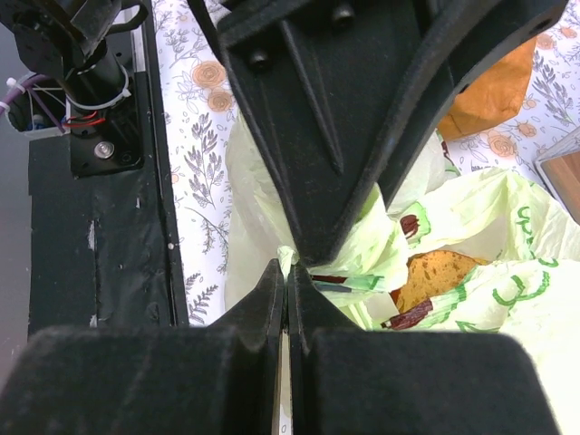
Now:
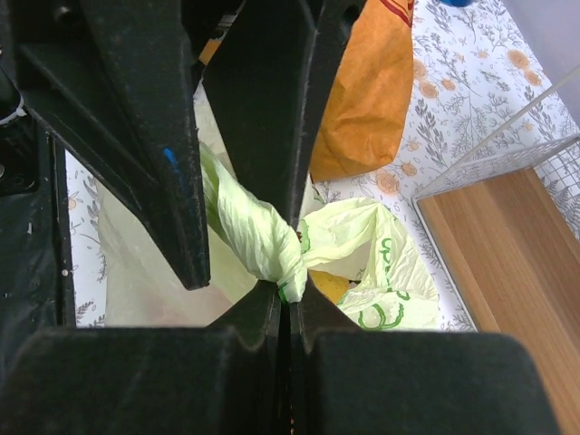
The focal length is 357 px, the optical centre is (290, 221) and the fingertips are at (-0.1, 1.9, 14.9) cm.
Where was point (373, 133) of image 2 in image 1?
[494, 83]
